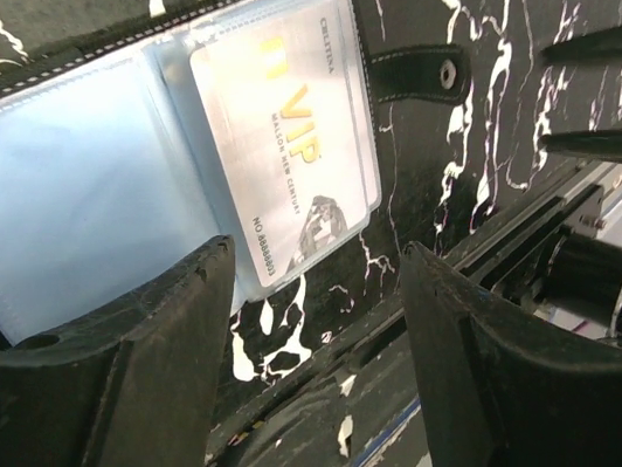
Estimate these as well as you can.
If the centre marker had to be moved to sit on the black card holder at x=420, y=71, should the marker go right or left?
Right.

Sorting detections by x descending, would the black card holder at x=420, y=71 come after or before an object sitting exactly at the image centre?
Before.

